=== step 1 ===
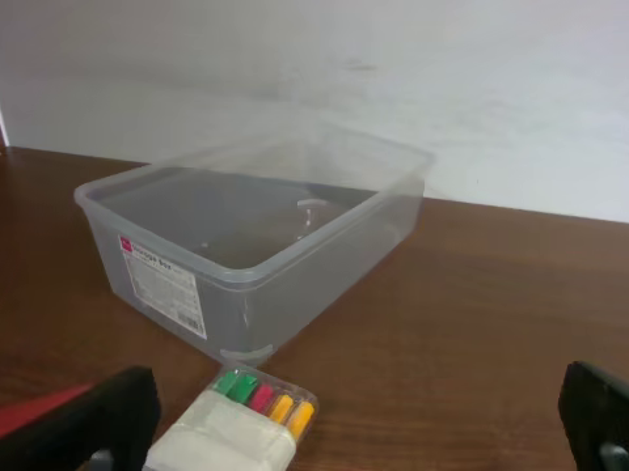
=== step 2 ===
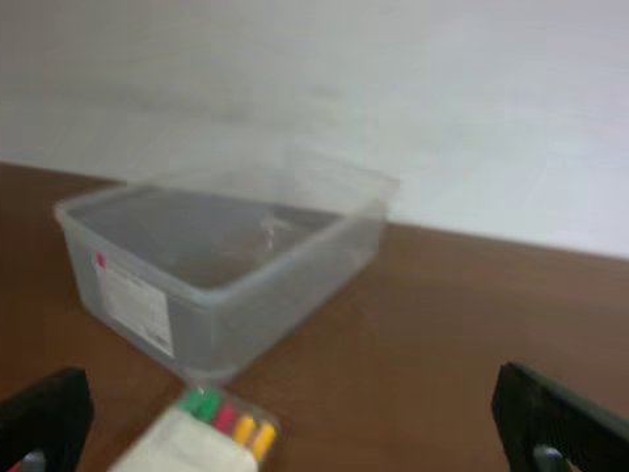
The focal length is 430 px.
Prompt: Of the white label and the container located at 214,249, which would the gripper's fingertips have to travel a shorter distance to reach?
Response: the white label

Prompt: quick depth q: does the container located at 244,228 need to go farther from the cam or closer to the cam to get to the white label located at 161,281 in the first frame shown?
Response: closer

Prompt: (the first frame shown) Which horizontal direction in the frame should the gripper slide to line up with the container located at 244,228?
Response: left

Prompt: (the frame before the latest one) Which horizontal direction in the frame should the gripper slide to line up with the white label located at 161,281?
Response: left

